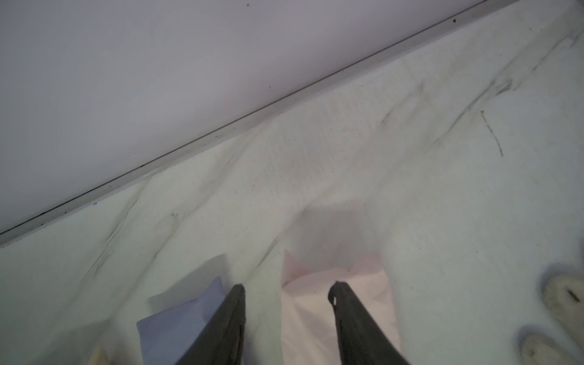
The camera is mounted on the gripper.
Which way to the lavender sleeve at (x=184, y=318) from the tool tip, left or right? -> left
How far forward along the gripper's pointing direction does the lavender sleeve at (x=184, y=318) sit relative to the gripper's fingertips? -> about 3 centimetres
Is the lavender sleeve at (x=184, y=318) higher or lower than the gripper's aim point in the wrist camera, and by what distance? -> 7 centimetres down
